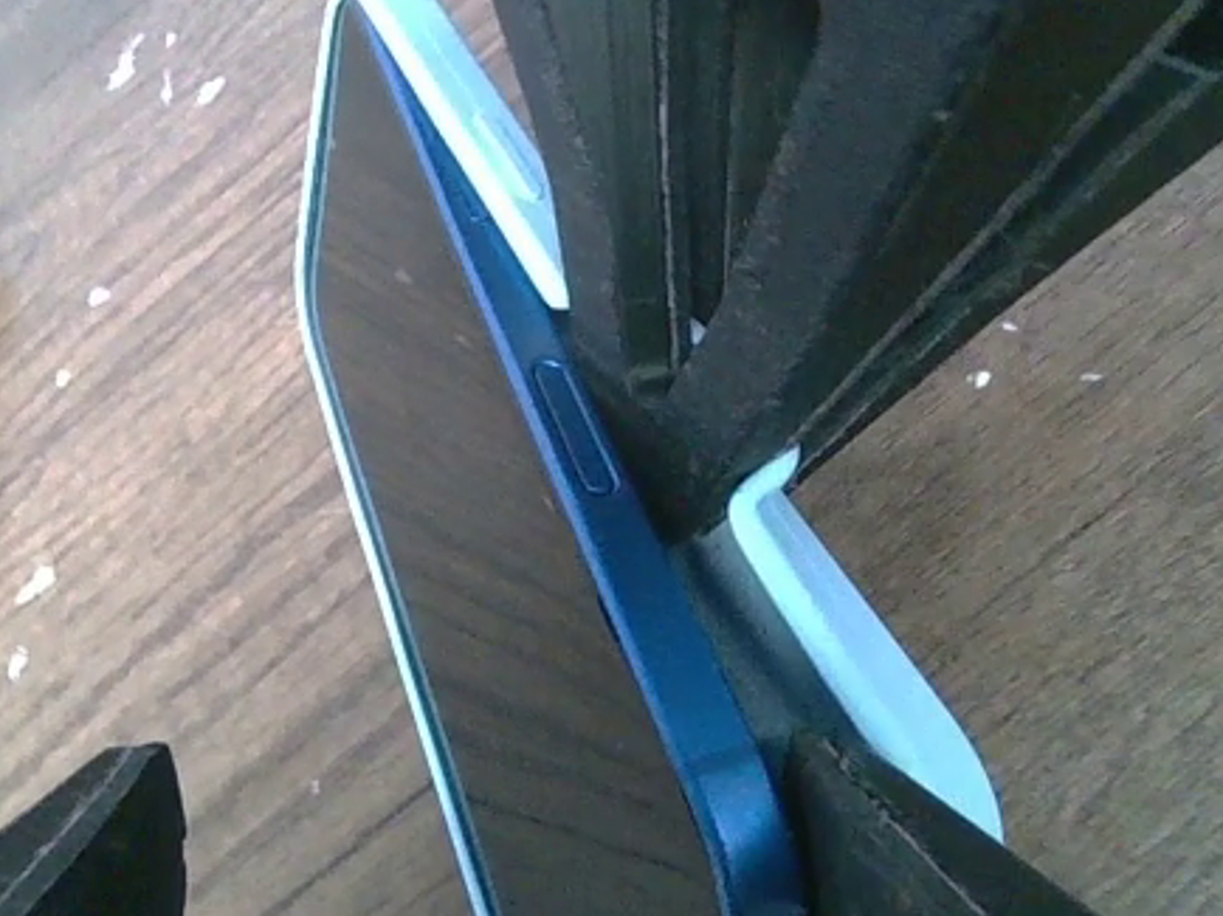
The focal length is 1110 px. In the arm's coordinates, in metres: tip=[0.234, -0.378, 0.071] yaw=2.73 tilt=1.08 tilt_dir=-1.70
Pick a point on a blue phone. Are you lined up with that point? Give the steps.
Blue phone: at (621, 841)
Spot straight below the gripper: (563, 846)
Error right in the image ~ 0.008 m
Error up in the image ~ -0.002 m
Image right, in the arm's axes = (cos(yaw), sin(yaw)) = (cos(2.73), sin(2.73)) = (-0.916, 0.400)
Image up, in the arm's axes = (-sin(yaw), cos(yaw)) = (-0.400, -0.916)
Move = error right * image right + error up * image up = 0.008 * (-0.916, 0.400) + (-0.002) * (-0.400, -0.916) = (-0.007, 0.005) m
Target = tip + move = (0.234, -0.378) + (-0.007, 0.005) = (0.227, -0.373) m
Length of the move = sqrt((-0.007)**2 + 0.005**2) = 0.009 m
Lined up (within 0.02 m)? 0.009 < 0.02, so yes
